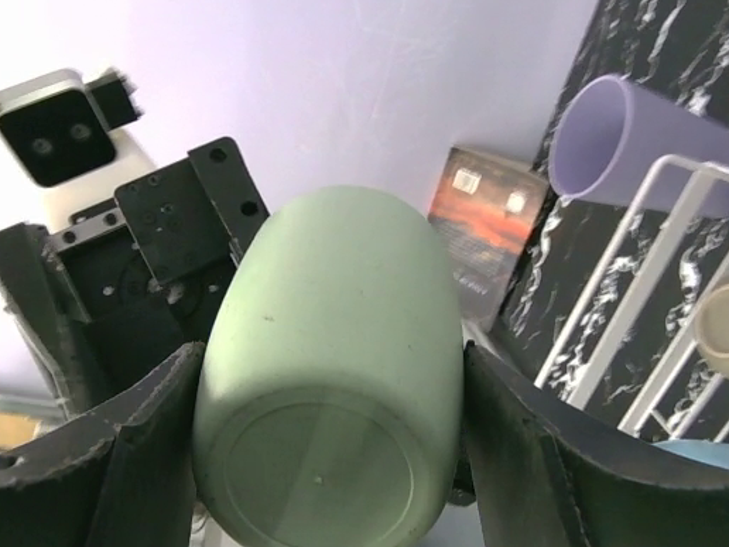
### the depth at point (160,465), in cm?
About 9.5 centimetres from the camera.

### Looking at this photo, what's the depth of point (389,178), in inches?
Around 29.7 inches.

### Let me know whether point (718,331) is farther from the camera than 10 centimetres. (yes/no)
Yes.

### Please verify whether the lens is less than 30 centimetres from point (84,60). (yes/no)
No.

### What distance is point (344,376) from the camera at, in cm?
10.3 centimetres or so.

